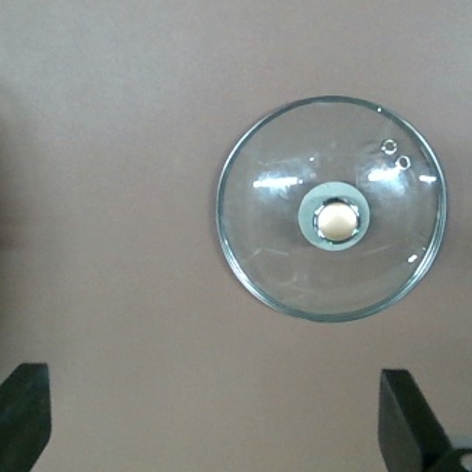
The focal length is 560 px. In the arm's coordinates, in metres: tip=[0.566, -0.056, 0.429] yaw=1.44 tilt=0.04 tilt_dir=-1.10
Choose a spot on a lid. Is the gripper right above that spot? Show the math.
Lid: pixel (330, 191)
Spot straight below the gripper: (254, 200)
Offset right in the image ≈ 0.076 m
Offset up in the image ≈ 0.013 m
Image right, in the arm's axes = (cos(yaw), sin(yaw)) = (cos(1.44), sin(1.44)) = (0.130, 0.991)
Image up, in the arm's axes = (-sin(yaw), cos(yaw)) = (-0.991, 0.130)
Move = offset right × image right + offset up × image up = 0.076 × (0.130, 0.991) + 0.013 × (-0.991, 0.130) = (-0.003, 0.077) m
Goal = tip + move = (0.566, -0.056) + (-0.003, 0.077) = (0.563, 0.021) m
Length of the move = √((-0.003)² + 0.077²) = 0.077 m
Lined up (within 0.02 m)? 0.077 ≥ 0.02, so no
